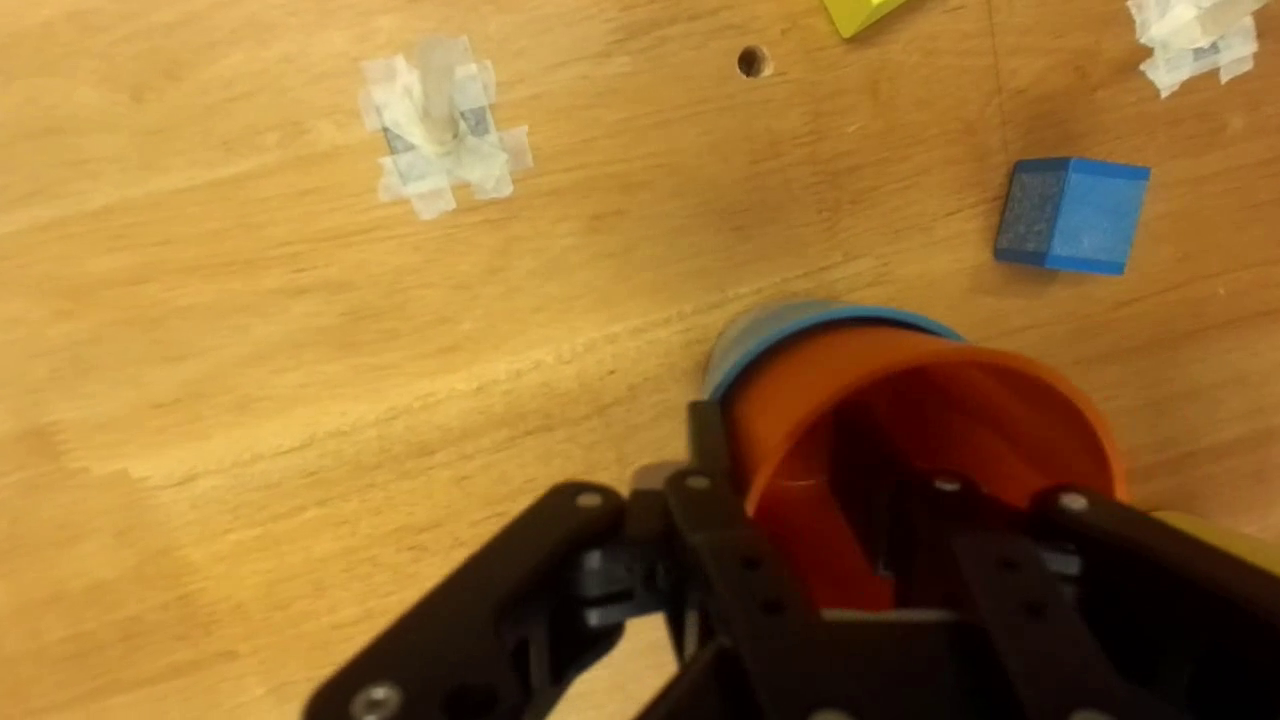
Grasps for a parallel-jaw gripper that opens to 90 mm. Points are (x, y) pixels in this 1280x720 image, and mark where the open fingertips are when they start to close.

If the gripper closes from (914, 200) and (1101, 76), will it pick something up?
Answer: No

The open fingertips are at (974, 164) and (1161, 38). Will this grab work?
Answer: No

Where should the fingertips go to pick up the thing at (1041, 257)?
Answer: [[1037, 287], [1066, 139]]

